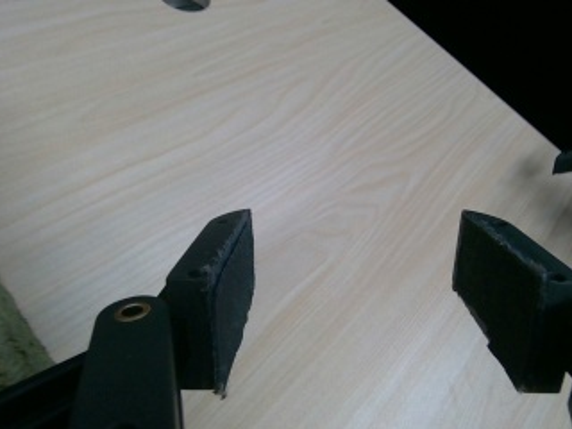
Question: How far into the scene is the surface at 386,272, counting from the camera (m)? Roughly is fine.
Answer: Around 0.29 metres

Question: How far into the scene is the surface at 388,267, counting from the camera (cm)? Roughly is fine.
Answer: Around 29 centimetres

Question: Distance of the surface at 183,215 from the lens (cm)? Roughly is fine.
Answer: Around 27 centimetres

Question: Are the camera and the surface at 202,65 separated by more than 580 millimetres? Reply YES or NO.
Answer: NO

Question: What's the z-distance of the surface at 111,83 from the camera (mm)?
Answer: Around 314 millimetres

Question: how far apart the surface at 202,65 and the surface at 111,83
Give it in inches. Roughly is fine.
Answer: Around 3 inches

